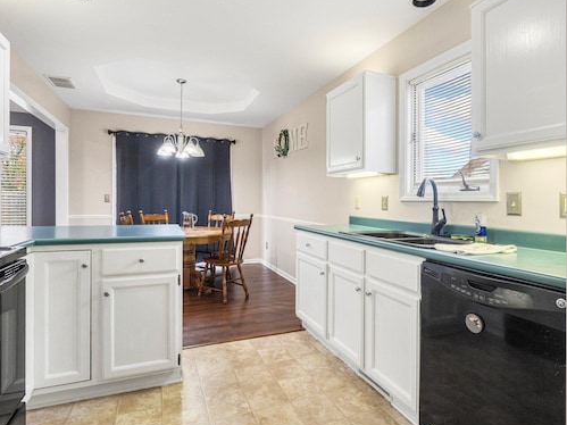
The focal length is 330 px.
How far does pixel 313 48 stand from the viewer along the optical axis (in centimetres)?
284

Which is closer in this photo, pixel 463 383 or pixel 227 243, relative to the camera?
pixel 463 383

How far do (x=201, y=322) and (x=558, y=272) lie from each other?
8.62ft

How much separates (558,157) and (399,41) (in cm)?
153

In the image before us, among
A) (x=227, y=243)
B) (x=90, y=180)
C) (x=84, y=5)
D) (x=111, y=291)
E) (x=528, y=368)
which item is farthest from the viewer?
(x=90, y=180)

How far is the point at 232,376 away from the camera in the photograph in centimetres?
211

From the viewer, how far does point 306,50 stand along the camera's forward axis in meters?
2.88

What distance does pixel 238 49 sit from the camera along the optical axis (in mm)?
2857

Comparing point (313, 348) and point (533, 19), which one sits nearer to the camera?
point (533, 19)

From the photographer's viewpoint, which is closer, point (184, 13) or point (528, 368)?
point (528, 368)

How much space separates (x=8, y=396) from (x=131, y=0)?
7.55 feet

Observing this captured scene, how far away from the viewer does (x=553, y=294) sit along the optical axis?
107cm

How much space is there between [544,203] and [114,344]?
2385 mm

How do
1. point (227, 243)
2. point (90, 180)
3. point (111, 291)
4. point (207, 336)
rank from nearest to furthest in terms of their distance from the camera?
point (111, 291)
point (207, 336)
point (227, 243)
point (90, 180)

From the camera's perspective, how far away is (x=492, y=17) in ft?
5.31

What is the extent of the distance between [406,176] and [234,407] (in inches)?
76.4

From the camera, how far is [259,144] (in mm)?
5724

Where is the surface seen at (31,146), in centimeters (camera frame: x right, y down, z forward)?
(-359, -94, 456)

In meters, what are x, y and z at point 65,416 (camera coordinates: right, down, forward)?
(-1.14, 1.07, 1.69)

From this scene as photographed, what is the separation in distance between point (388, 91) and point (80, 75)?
3074mm

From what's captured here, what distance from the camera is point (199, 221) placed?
5266mm

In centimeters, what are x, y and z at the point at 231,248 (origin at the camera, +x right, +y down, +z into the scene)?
(-63, 43, 395)

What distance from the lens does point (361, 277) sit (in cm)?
202
